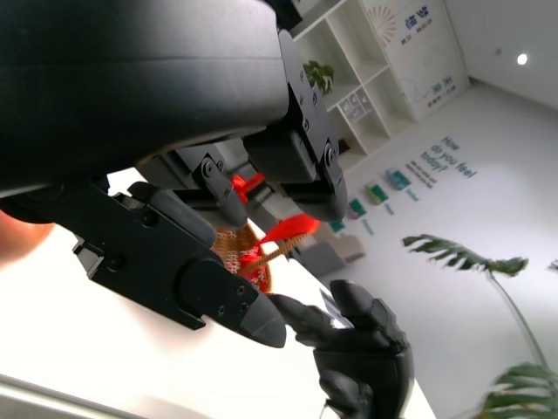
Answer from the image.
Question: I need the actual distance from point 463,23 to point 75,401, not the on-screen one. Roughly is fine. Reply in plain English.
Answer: roughly 4.0 meters

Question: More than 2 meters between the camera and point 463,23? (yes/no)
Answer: Yes

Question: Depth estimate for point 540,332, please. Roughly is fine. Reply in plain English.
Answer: 2.2 meters or so.

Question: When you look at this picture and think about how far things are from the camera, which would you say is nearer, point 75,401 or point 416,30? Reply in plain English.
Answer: Point 75,401, I think.

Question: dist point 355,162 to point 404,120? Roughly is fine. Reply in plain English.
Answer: Straight line: 0.7 meters.

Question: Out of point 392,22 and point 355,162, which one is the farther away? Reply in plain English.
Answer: point 355,162

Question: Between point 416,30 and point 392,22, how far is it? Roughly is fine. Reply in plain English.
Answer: About 0.3 meters, straight-line.

